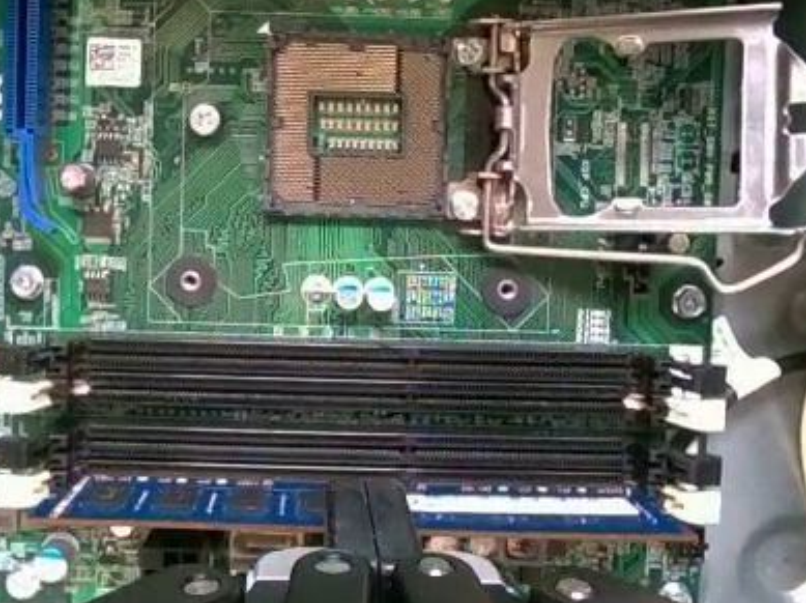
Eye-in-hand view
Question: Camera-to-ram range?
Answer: approximately 18 cm

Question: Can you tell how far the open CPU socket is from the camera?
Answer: approximately 19 cm

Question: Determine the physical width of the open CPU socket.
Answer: approximately 4 cm

